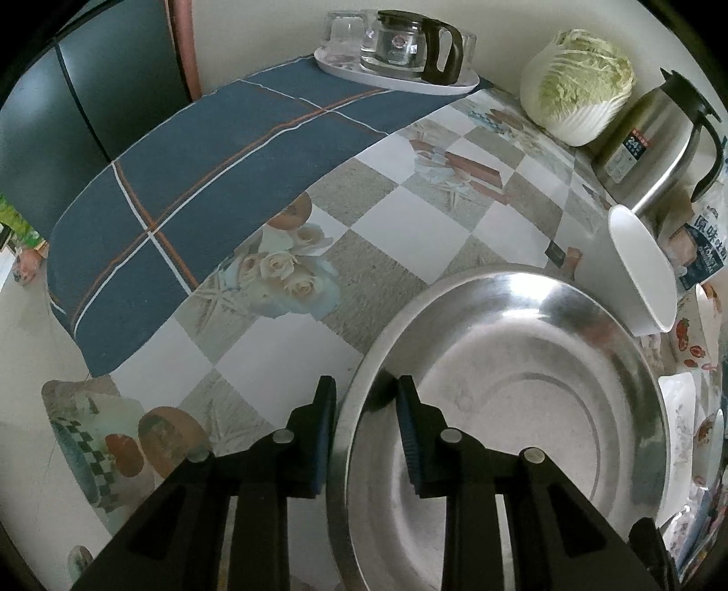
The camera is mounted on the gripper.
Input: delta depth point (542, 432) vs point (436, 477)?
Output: 6.8 cm.
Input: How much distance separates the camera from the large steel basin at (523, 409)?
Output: 13.6 cm.
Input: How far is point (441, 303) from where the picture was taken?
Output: 12.9 cm.
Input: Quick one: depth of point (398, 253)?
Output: 18.1 cm.
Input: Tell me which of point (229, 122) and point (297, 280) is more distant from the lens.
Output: Point (229, 122).
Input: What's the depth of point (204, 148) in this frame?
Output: 21.4 cm.
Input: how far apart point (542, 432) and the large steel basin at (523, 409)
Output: 2.3 cm.
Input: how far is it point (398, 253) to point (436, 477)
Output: 14.4 cm.
